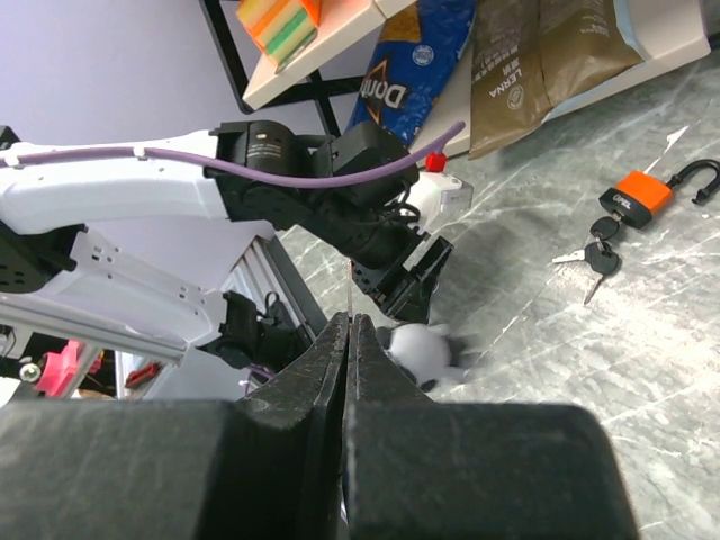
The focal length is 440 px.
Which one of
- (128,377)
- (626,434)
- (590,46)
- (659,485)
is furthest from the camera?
(128,377)

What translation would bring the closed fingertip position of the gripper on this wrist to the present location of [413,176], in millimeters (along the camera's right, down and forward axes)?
(44, -96, 226)

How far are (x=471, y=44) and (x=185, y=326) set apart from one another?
1.770 ft

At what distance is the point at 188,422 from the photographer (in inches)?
1.30

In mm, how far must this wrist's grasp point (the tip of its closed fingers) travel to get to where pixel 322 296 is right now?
547

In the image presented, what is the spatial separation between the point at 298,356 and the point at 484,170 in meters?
0.38

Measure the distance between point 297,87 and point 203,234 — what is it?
34.8cm

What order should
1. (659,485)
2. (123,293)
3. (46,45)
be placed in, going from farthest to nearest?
1. (46,45)
2. (123,293)
3. (659,485)

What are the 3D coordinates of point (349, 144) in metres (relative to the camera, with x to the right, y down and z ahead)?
(-0.016, -0.103, 0.370)

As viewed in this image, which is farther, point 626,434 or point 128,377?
point 128,377

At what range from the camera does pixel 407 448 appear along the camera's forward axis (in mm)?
32

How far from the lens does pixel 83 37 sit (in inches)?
23.63

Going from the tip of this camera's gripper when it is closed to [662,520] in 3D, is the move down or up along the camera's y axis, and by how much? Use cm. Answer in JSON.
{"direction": "down", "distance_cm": 16.7}

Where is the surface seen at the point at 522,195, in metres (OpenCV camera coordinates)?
(0.179, -0.084, 0.511)

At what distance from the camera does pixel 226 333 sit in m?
0.57

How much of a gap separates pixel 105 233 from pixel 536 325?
2.335 ft

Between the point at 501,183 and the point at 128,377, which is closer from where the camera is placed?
the point at 501,183

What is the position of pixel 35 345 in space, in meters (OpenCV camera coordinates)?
(-1.024, 0.241, 1.345)

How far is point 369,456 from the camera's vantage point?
3.1cm

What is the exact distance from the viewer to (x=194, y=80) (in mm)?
697

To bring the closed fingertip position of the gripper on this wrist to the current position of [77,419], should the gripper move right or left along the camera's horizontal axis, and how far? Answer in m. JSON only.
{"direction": "left", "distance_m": 0.017}

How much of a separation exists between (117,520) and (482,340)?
0.47 metres

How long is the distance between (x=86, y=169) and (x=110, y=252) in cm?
14.7

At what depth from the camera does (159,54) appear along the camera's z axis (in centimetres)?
65.7

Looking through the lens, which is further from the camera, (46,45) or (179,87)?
(179,87)

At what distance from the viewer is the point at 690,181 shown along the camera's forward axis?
0.40 m

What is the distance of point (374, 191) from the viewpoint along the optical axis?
1.239 feet
